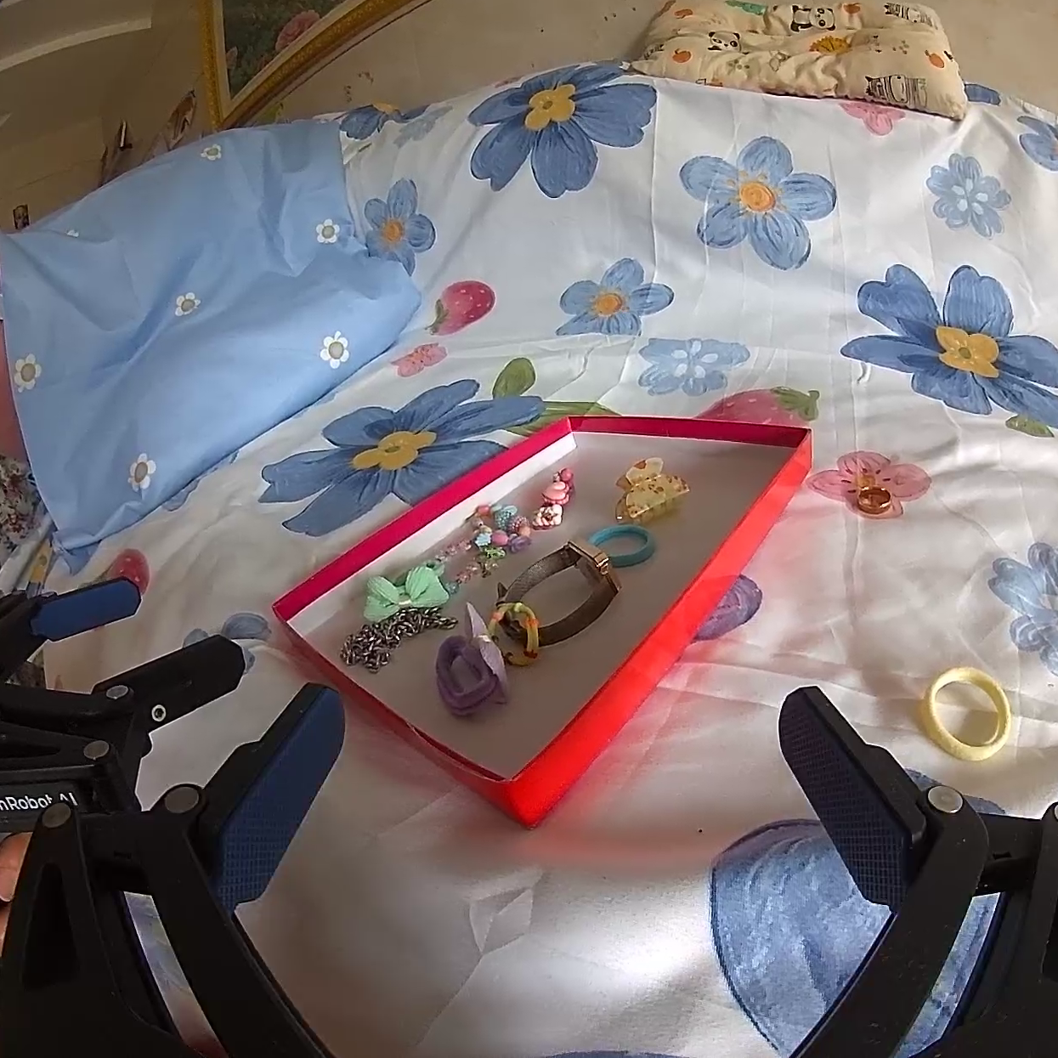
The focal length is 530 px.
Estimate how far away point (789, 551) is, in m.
0.257
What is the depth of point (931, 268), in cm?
42.4
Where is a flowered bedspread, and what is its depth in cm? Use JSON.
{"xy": [771, 296], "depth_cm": 52.4}
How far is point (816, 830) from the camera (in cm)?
12.6
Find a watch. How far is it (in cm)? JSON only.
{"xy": [591, 561], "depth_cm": 25.3}
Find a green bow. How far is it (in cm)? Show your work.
Location: (421, 588)
Endpoints: (365, 601), (441, 583)
Apparent size = sqrt((441 - 365)^2 + (601 - 583)^2) = 78 px
Actual size ≈ 4.3 cm
Distance = focal length * actual size / apparent size = 530 * 4.3 / 78 = 29.2 cm
